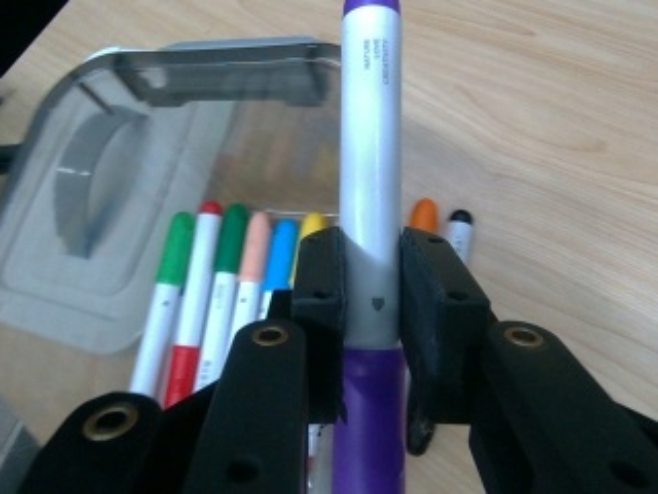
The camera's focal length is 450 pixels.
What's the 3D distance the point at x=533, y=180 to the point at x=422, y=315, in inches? roughly 9 in
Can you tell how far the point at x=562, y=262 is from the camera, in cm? Roughly 25 cm.
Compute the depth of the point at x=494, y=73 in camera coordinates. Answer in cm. Maybe 30 cm.
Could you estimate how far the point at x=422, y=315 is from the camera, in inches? Somewhere near 3 in.
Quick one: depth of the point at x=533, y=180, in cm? Depth: 27 cm.
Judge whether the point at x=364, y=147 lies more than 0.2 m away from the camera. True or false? False.
